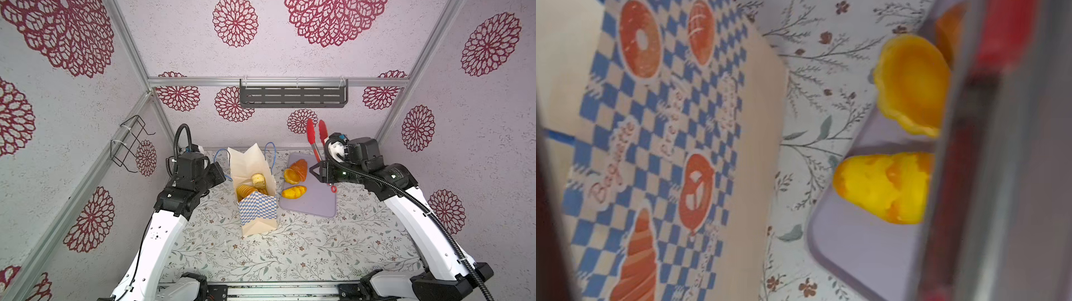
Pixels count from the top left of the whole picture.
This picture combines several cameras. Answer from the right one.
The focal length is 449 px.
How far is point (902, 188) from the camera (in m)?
0.38
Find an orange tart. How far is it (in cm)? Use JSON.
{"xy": [914, 89], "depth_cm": 40.0}
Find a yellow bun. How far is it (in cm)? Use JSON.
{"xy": [880, 186], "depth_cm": 39.2}
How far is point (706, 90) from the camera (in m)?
0.34
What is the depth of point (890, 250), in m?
0.41
